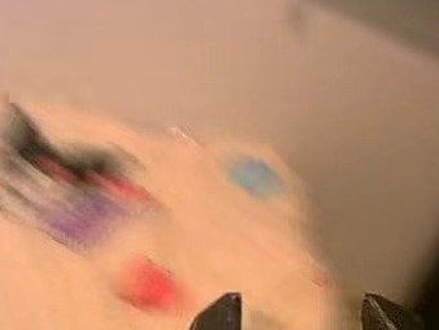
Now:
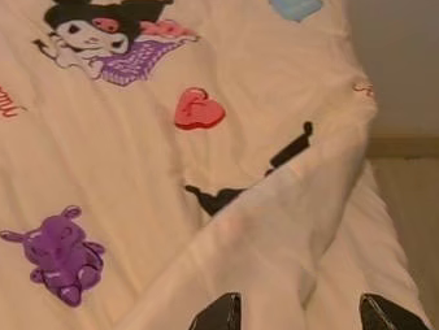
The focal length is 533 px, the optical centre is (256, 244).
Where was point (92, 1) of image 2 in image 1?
[47, 150]
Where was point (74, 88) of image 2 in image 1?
[17, 245]
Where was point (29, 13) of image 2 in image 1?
out of view
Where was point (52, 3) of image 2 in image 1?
[4, 146]
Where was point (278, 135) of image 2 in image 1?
hidden
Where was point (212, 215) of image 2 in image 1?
out of view
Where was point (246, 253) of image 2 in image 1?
out of view
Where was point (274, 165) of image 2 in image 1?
out of view
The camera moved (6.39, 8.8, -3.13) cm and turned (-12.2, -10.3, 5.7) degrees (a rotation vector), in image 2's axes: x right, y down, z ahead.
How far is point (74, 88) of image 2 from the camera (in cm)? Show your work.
In image 1: (17, 245)
Lens distortion: small
Without the rotation = (17, 245) rotated by (12.2, 10.3, -5.7) degrees = (117, 152)
Shift in y = 152 - 88 = 64 px
Pixels from centre = 152 - 244 = -92 px
Depth = (focal length × move down - pixels from centre × move ahead) / shift = (533 × 8.8 - (-92) × (-3.13)) / 64 = (4690.4 - 287.96) / 64 = 4402.44 / 64 = 68.8 cm
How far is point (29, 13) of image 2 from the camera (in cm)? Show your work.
In image 1: out of view, so can't triangulate
Estimated depth ≈ 78.2 cm
